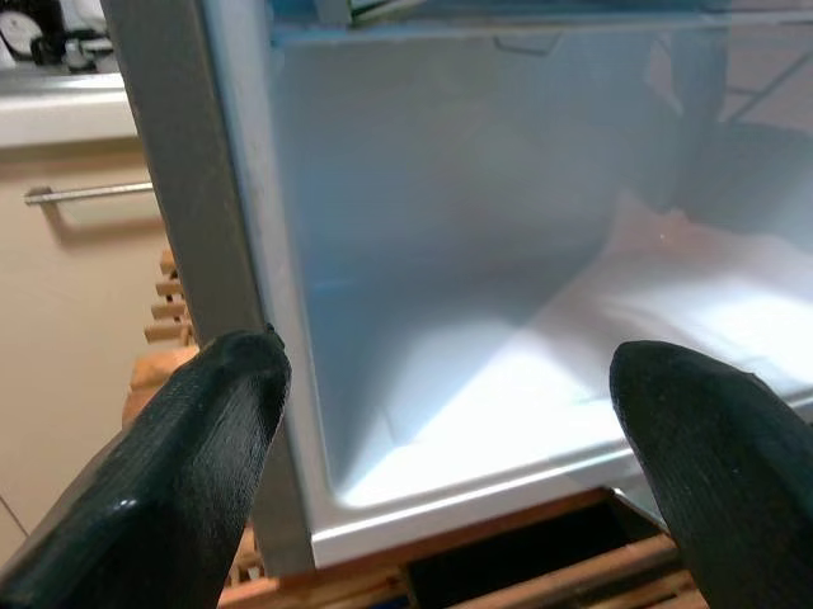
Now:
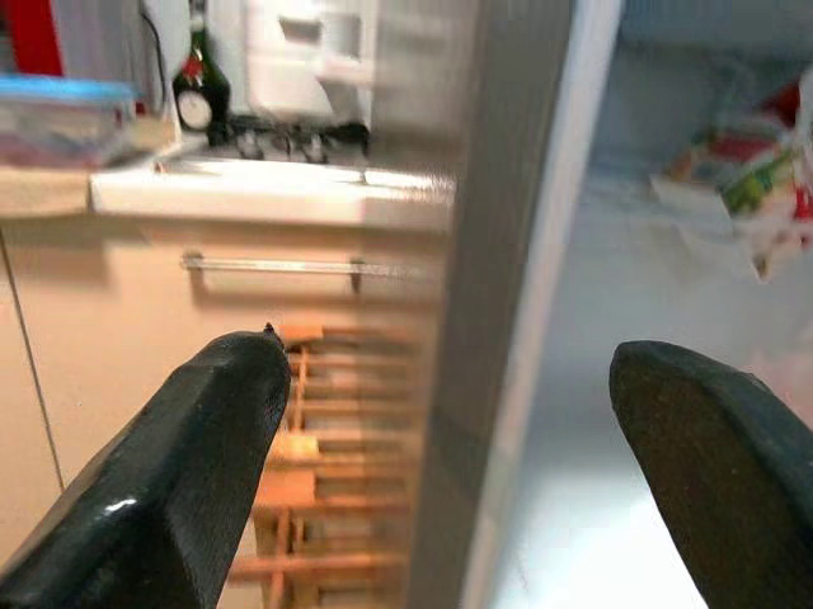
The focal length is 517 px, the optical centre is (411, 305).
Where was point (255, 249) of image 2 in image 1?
[108, 172]
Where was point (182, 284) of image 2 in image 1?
[35, 224]
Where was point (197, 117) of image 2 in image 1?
[20, 37]
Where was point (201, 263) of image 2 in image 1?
[51, 197]
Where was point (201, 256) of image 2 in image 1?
[50, 191]
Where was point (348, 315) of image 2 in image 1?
hidden
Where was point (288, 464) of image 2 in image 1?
hidden
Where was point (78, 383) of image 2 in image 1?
out of view
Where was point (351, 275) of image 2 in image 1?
hidden
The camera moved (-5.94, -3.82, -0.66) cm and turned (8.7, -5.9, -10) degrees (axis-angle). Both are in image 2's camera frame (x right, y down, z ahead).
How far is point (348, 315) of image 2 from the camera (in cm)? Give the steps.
In image 1: hidden, so can't triangulate
Depth by eye ≈ 62.8 cm
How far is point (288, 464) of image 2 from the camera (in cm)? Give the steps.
In image 1: hidden, so can't triangulate
Depth by eye ≈ 40.0 cm
